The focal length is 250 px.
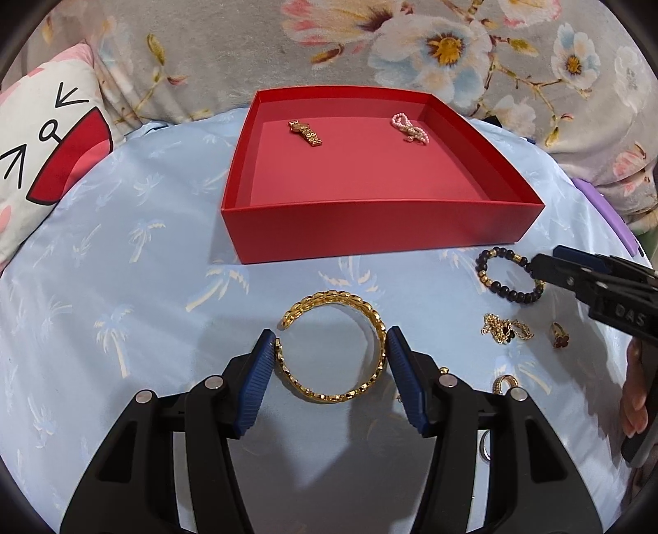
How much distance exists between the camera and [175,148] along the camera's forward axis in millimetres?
259

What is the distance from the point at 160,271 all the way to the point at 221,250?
0.05 meters

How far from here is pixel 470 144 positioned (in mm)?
230

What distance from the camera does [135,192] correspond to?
212 mm

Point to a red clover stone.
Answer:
[559,334]

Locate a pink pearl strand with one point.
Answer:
[410, 128]

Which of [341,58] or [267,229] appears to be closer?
[267,229]

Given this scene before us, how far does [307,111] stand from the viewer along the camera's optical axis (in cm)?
28.9

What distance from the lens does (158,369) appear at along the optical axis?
0.355 ft

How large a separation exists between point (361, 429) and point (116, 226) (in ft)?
0.86

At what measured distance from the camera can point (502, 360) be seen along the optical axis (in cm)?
12.2

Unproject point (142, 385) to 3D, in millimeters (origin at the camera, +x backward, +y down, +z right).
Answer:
(-100, 65, -102)

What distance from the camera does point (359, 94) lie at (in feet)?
0.91

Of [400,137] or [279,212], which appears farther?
[400,137]

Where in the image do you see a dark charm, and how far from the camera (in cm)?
(507,330), 13.1 cm

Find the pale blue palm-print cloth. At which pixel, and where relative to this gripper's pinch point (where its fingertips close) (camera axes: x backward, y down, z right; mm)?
(123, 294), offset (-5, -15, -145)

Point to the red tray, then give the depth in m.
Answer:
(382,229), 0.151 m

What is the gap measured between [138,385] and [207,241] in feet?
0.37

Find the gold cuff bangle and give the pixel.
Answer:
[334, 349]

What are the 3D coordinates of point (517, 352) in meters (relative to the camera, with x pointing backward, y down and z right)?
(-0.124, 0.056, 0.123)

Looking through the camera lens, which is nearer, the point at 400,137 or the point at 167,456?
the point at 167,456

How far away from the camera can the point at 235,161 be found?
15.4cm

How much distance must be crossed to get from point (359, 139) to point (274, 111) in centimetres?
12.1
